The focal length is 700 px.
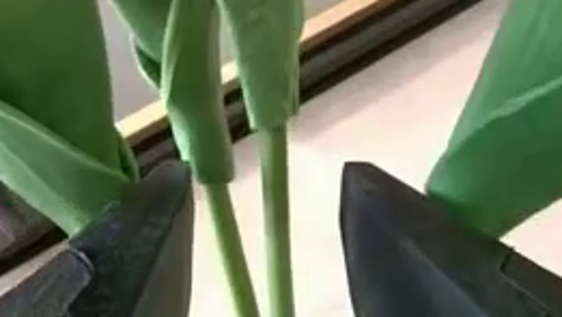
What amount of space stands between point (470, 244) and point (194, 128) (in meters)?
0.043

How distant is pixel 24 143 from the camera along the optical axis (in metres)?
0.093

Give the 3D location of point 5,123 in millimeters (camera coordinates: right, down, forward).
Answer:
(-37, -5, 92)

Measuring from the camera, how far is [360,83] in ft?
1.149

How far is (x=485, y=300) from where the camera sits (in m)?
0.068

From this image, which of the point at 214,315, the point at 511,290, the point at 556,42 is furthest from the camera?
the point at 214,315

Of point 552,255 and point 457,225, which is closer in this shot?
point 457,225

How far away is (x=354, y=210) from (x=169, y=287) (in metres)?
0.030

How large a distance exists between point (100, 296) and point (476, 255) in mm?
39

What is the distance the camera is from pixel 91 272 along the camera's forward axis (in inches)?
2.69

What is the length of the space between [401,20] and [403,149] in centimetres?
7.4

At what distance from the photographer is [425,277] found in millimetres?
78

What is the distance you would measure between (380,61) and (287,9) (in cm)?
27.0

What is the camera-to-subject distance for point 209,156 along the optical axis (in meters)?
0.107

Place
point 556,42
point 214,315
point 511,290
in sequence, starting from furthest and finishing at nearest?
point 214,315, point 556,42, point 511,290

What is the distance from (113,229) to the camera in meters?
0.079

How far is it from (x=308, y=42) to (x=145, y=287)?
0.960 ft

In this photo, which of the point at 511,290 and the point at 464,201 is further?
the point at 464,201

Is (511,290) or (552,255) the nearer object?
(511,290)

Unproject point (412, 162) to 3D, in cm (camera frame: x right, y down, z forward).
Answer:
(5.8, 0.1, 32.3)

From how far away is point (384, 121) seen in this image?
0.337m

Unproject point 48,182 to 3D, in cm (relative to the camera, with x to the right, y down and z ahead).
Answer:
(-3.3, 0.3, 9.7)

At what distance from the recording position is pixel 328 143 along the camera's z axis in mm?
331
